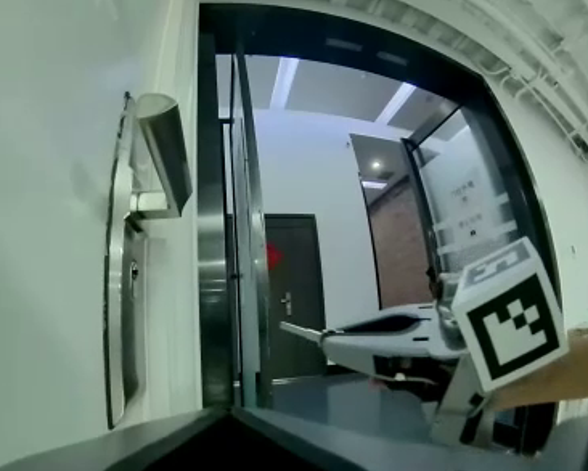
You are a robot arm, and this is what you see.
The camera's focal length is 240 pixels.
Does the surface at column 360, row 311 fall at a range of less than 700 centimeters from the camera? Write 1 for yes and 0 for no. 1
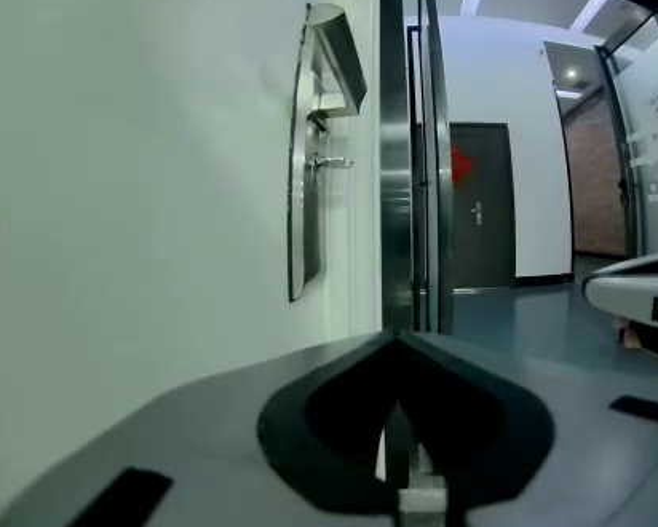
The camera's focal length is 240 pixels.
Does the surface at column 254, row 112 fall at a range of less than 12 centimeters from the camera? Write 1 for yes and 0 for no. 0
